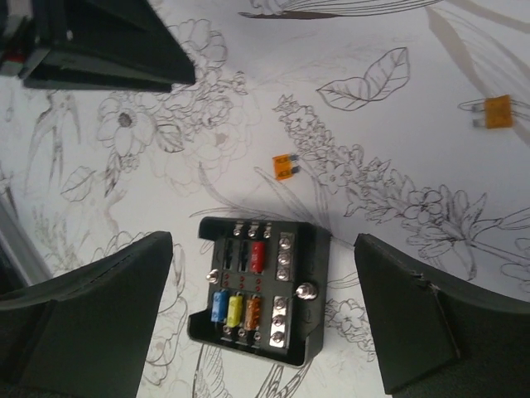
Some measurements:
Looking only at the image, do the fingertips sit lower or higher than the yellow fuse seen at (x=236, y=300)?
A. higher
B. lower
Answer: A
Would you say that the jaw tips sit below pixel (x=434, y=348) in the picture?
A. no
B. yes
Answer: A
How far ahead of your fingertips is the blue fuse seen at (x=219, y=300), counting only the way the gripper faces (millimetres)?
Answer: 6 mm
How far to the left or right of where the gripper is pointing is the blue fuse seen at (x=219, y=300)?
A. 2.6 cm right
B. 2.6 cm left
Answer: B
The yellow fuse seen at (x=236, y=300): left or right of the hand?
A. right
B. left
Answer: B
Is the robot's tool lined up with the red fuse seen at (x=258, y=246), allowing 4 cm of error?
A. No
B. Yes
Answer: A
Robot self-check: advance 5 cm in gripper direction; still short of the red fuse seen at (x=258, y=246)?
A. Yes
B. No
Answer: B
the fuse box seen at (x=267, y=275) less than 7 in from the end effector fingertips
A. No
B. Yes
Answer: B
